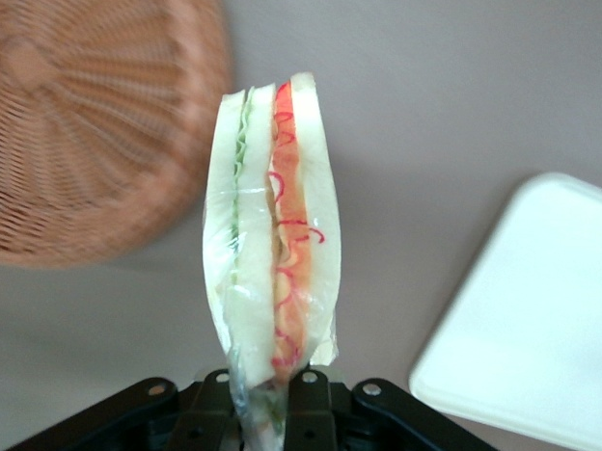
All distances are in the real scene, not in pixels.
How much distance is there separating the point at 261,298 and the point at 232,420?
0.036 meters

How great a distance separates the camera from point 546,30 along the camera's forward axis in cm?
28.4

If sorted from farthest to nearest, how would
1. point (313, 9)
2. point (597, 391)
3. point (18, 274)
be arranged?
point (597, 391) → point (18, 274) → point (313, 9)

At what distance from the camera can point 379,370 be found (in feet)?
1.287

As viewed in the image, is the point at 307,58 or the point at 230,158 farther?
the point at 307,58

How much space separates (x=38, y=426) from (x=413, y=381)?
41.2 centimetres

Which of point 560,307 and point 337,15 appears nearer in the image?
point 337,15

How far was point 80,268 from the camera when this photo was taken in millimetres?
348

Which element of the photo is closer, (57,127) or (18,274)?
(57,127)

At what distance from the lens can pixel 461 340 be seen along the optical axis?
37.8cm

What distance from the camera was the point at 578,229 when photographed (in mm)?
338

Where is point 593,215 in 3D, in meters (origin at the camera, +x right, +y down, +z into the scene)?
(0.265, -0.009, 0.333)

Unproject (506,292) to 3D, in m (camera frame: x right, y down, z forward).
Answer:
(0.200, 0.065, 0.359)

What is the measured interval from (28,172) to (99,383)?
22.8 cm

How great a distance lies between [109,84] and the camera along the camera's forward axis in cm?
28.3

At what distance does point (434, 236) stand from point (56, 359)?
0.396 metres

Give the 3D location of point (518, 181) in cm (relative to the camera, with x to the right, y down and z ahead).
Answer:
(19.1, -3.8, 32.4)

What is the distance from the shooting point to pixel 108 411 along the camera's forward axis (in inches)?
3.92

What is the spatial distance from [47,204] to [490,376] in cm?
45.8

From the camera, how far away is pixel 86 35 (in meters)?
0.272

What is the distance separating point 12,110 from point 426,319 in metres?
0.400

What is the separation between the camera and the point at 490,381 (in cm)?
39.5

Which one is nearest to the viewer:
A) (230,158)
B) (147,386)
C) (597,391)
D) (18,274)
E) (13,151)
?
(147,386)
